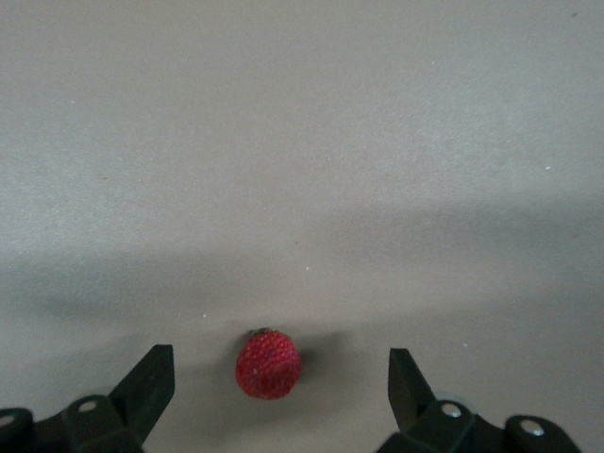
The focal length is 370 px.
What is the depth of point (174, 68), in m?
0.178
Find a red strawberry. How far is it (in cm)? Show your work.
Position in the image: (269, 363)
Edge pixels: (253, 396), (284, 334)
Size in pixels = sqrt((284 - 253)^2 + (396 - 334)^2) = 69 px
Real size ≈ 3.1 cm
Distance = focal length * real size / size in pixels = 370 * 3.1 / 69 = 16.6 cm
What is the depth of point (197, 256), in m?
0.183
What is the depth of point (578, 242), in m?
0.195
